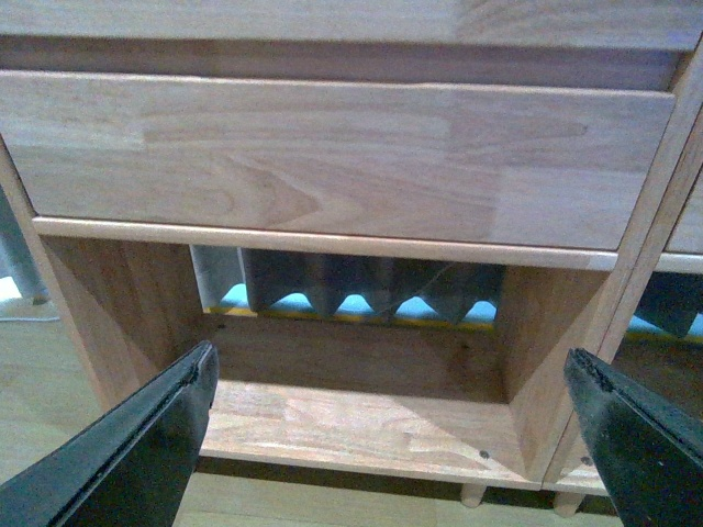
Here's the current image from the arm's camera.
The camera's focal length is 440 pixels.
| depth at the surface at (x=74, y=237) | 46.6 cm |
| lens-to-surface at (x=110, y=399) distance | 56.9 cm |
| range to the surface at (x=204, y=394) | 9.4 cm |
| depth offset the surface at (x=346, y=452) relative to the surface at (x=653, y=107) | 30.3 cm |
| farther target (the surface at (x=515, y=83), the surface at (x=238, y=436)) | The surface at (x=238, y=436) |
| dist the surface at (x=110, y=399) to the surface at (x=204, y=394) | 57.2 cm |
